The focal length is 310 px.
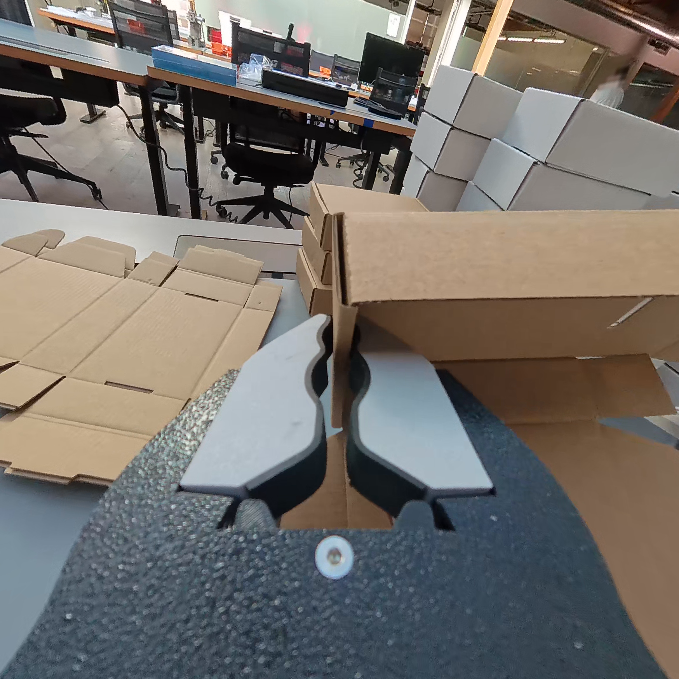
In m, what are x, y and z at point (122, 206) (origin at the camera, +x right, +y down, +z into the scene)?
(-1.395, -0.853, 2.000)

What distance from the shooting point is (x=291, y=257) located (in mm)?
514

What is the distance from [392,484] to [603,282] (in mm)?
83

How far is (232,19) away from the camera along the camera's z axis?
158.27 inches

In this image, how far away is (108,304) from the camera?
1.093 ft

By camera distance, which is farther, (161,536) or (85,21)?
(85,21)

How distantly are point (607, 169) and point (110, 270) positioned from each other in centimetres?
55.7

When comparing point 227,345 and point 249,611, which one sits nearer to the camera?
point 249,611

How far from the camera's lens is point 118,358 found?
0.937 ft

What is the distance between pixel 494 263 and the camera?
9.3cm

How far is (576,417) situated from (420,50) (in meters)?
4.61

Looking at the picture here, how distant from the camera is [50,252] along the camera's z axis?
1.208 ft

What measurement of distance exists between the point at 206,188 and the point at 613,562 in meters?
2.98

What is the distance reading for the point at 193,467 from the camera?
0.215 feet

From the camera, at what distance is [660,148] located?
1.024ft

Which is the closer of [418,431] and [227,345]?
[418,431]

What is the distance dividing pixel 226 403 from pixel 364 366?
1.60 inches

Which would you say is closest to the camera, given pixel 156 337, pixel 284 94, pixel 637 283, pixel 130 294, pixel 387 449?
pixel 387 449

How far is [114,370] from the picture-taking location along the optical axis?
0.902 feet

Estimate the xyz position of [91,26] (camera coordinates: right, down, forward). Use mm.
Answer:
(-2062, -2587, 2601)

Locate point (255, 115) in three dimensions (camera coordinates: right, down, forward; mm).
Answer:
(-387, -1014, 1427)

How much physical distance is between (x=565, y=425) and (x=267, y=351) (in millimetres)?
173

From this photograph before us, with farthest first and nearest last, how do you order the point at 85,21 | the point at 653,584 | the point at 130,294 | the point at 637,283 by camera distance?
the point at 85,21
the point at 130,294
the point at 653,584
the point at 637,283
